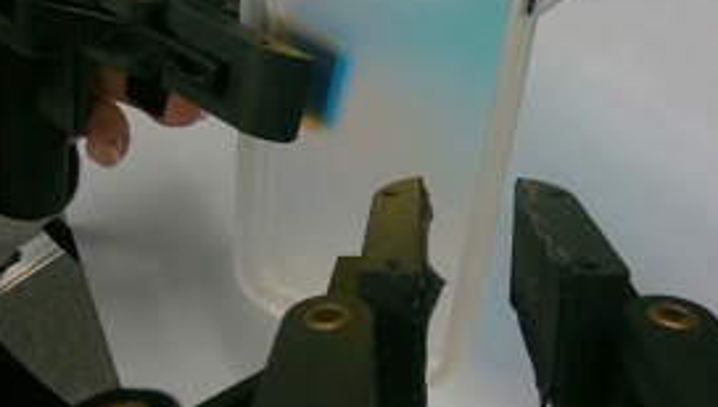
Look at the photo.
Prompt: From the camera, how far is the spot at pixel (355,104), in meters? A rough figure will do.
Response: 0.15 m

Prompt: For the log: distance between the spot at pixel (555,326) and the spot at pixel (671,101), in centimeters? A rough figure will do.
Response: 23 cm

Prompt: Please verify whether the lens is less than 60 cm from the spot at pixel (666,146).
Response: yes

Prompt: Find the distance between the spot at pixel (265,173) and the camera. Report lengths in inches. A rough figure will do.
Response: 7 in

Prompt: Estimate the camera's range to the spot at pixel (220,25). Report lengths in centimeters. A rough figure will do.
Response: 14 cm

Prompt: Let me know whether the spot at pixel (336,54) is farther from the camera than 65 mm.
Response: yes

